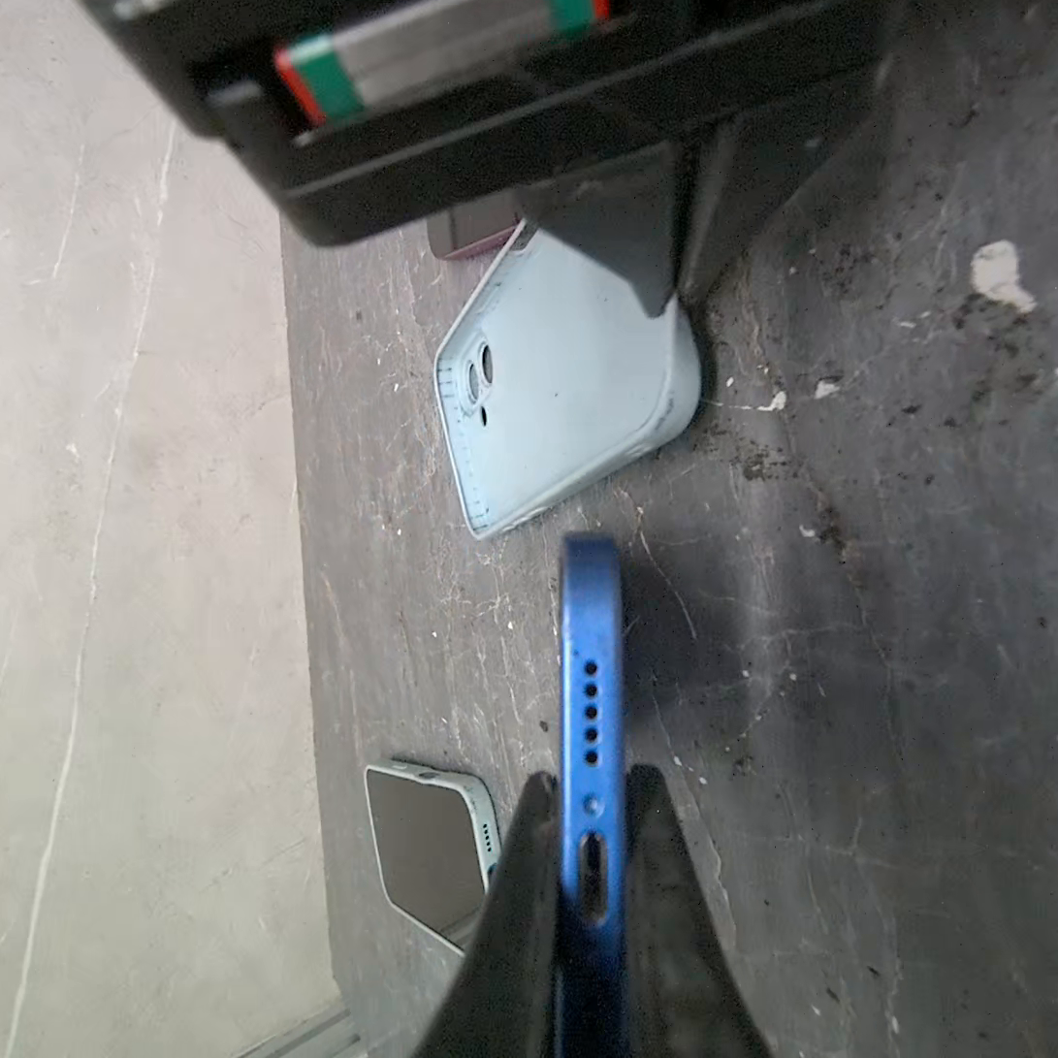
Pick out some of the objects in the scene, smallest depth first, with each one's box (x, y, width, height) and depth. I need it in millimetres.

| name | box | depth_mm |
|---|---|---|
| light blue phone case | [435, 225, 265, 313] | 223 |
| smartphone with black screen | [365, 760, 134, 193] | 313 |

